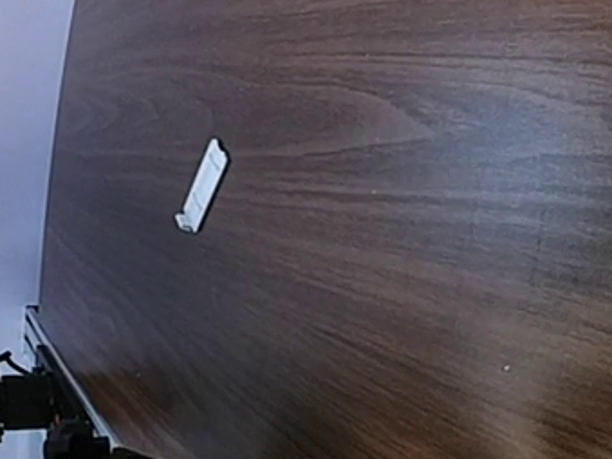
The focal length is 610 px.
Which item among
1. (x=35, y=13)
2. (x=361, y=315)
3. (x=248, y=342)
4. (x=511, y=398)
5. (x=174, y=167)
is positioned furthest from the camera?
(x=35, y=13)

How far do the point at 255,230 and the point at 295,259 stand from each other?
0.039m

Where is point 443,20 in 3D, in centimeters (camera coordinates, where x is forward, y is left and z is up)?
(22.5, -5.4, 8.0)

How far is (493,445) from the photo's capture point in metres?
0.195

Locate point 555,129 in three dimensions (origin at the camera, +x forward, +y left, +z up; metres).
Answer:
(0.185, -0.080, 0.032)

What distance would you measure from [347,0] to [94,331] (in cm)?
39.9

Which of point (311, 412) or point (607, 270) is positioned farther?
point (311, 412)

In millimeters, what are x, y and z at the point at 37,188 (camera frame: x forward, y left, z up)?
(763, 358, 55)

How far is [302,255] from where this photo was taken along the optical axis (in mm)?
289

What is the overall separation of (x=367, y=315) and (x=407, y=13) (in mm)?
126

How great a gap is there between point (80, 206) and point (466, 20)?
0.482 meters

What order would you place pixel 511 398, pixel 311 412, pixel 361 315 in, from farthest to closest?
pixel 311 412 > pixel 361 315 > pixel 511 398

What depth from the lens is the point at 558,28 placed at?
183 mm

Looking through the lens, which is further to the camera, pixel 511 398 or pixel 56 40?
pixel 56 40

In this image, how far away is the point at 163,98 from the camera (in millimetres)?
436

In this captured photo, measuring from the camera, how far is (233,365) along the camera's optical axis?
335 mm

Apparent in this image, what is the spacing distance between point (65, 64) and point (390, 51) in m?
0.573

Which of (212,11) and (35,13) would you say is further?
(35,13)

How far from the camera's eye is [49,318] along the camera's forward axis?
690mm

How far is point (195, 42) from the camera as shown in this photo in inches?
15.72

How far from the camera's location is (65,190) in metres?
0.647

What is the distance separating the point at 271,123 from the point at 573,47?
0.173m

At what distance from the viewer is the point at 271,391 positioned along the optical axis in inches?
11.95
